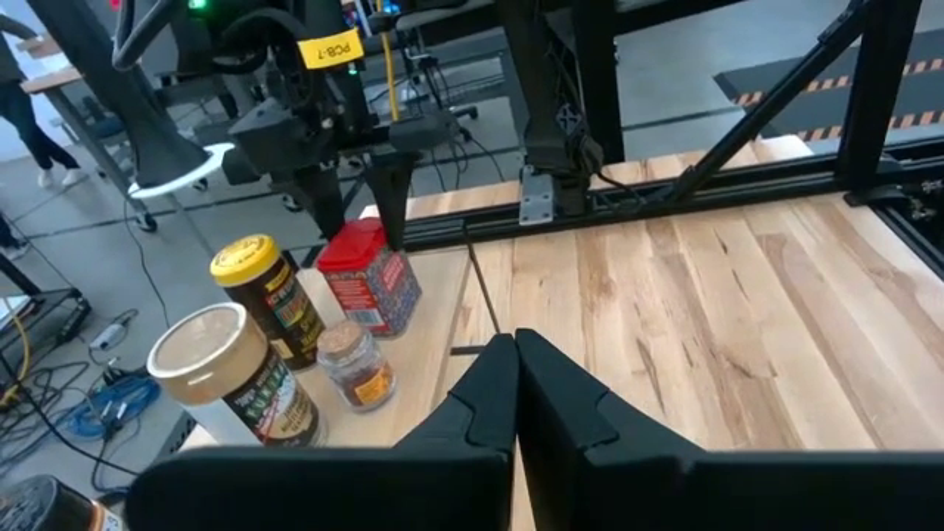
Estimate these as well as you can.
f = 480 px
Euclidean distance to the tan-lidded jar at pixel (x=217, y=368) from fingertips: 20.9cm
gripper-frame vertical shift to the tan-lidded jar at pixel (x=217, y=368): down: 8.0cm
